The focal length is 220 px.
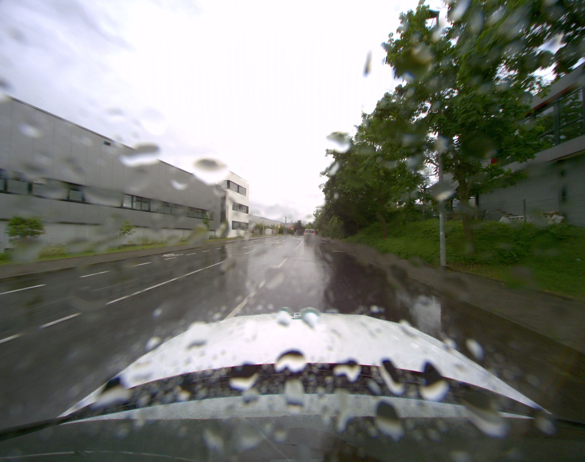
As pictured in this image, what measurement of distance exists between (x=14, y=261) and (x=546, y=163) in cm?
2607

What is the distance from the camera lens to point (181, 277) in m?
7.23

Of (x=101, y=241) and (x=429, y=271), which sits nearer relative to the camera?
(x=429, y=271)

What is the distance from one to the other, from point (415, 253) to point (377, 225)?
11.7m

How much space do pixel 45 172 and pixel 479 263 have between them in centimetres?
2545

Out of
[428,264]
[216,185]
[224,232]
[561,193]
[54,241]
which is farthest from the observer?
[224,232]

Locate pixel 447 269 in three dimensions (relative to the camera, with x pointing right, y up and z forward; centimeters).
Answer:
(569, -148, 825)

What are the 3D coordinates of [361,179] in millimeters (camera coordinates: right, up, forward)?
(4697, 3567, 15721)

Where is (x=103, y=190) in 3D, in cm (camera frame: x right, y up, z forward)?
(-1654, 333, 1877)

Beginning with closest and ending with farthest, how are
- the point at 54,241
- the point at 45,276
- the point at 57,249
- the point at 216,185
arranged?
the point at 45,276 < the point at 57,249 < the point at 54,241 < the point at 216,185

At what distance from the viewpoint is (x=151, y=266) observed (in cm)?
933

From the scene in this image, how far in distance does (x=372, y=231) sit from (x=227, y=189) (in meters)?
28.7

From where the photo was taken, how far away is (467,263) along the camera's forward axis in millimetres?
8345

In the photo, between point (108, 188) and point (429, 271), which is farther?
point (108, 188)

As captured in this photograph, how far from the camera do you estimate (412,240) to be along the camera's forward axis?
1420cm

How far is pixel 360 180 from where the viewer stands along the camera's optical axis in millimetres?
15457

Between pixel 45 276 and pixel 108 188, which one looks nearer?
pixel 45 276

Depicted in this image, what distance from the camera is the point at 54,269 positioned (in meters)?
7.86

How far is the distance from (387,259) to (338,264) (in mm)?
3217

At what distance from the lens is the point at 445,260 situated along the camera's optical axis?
27.2 feet

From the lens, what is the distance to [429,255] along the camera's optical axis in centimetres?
975

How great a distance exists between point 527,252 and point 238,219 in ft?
138

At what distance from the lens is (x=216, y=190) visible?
3537 cm
